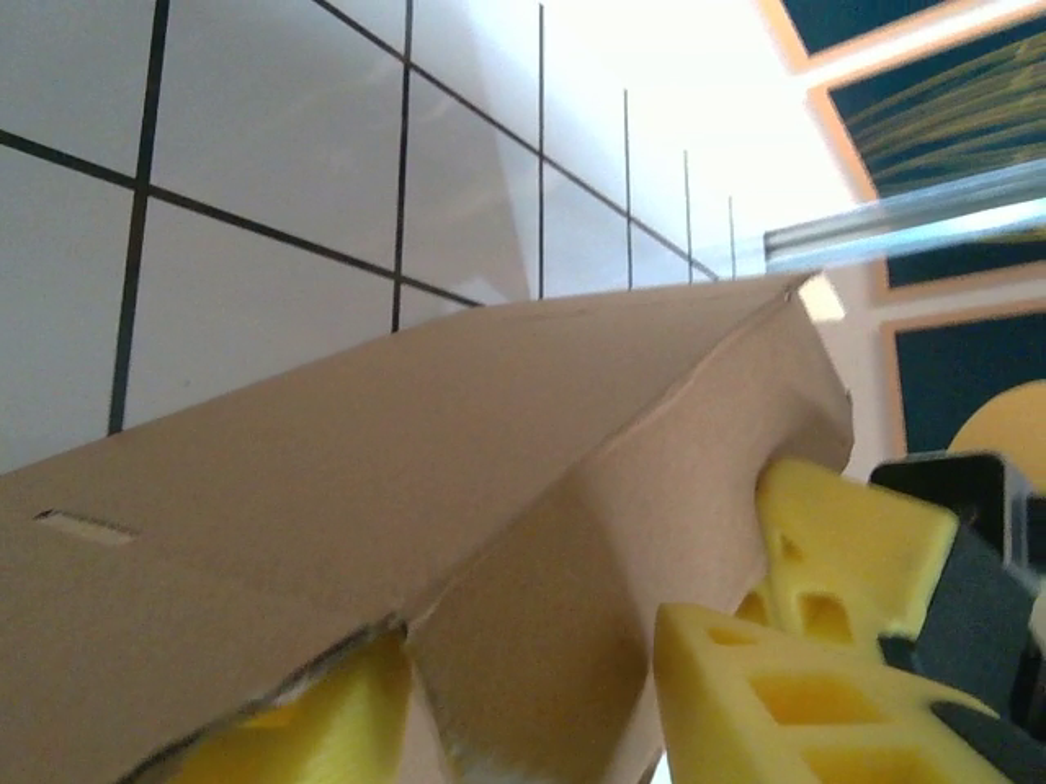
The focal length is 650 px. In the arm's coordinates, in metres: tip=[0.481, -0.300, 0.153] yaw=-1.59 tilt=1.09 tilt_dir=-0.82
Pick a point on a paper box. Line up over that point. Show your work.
Paper box: pixel (491, 490)
Where the gripper would land: (529, 630)
Error right in the picture ~ -0.008 m
Error up in the picture ~ 0.020 m
Picture right, in the arm's axes = (cos(yaw), sin(yaw)) = (cos(-1.59), sin(-1.59)) = (-0.019, -1.000)
Picture up, in the arm's axes = (-sin(yaw), cos(yaw)) = (1.000, -0.019)
Move = error right * picture right + error up * picture up = -0.008 * (-0.019, -1.000) + 0.020 * (1.000, -0.019) = (0.020, 0.008) m
New position = tip + move = (0.481, -0.300) + (0.020, 0.008) = (0.501, -0.292) m
Length of the move = sqrt(0.020**2 + 0.008**2) = 0.022 m
Lined up before the move (within 0.02 m)? 0.022 >= 0.02, so no
